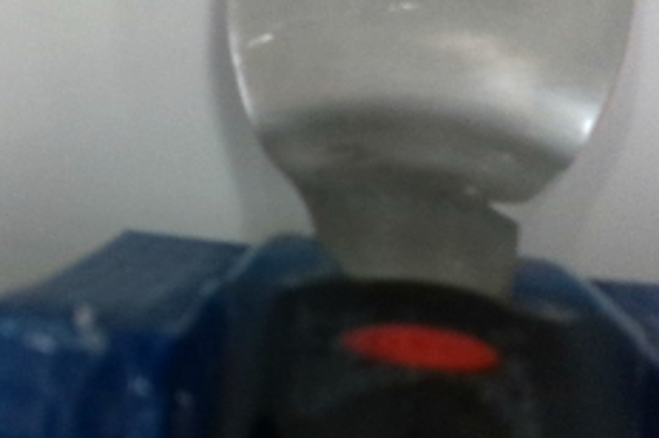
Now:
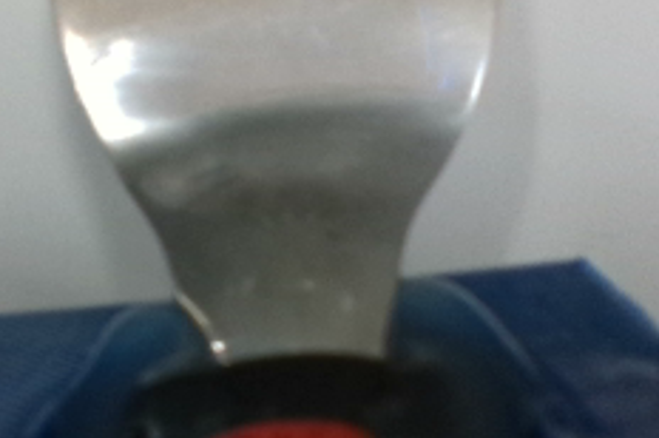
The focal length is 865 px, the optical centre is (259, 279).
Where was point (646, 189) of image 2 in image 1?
out of view
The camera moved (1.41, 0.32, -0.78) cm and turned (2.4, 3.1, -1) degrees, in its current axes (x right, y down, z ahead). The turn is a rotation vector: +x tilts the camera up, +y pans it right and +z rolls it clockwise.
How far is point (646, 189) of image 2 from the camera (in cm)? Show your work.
In image 1: out of view, so can't triangulate
Depth ~ 10.6 cm
